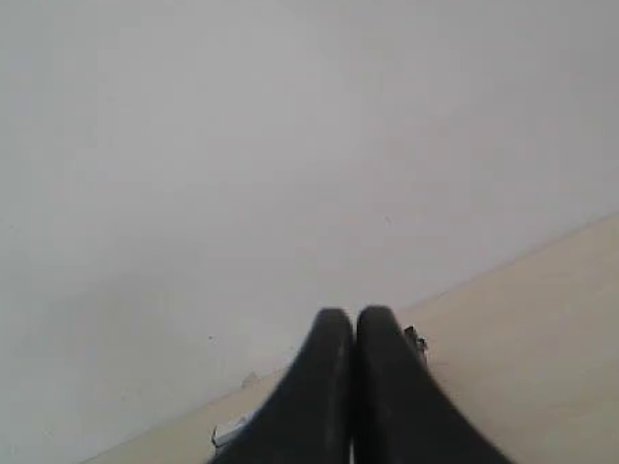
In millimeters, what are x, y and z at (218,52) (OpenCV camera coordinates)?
(-86, -169, 634)

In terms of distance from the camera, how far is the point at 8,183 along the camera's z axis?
2.278 feet

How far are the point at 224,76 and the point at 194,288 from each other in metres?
0.23

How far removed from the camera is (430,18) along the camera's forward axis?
2.004 feet

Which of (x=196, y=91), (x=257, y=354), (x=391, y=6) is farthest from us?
(x=257, y=354)

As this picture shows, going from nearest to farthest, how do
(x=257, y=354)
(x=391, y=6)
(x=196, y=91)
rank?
1. (x=391, y=6)
2. (x=196, y=91)
3. (x=257, y=354)

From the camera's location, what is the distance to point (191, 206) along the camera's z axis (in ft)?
2.27

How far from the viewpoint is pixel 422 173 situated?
66.6 cm

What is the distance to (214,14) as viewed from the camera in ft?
2.04

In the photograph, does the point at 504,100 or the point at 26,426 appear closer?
the point at 504,100

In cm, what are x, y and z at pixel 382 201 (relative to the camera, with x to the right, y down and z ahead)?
(7.3, -3.1, 67.9)

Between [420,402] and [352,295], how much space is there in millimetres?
634

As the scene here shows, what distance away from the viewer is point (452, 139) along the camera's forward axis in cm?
65.2

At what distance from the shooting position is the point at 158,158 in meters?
0.68

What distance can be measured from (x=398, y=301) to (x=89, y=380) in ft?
1.13

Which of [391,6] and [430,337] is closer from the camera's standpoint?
[391,6]

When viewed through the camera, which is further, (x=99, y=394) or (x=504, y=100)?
(x=99, y=394)

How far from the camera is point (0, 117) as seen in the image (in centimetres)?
67.0

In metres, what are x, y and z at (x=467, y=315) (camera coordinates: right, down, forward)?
(0.151, 0.079, 0.652)

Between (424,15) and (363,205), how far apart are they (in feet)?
0.64

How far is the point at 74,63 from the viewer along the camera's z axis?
0.65 metres

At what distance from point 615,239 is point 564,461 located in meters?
0.27

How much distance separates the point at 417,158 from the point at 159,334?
33.0 centimetres
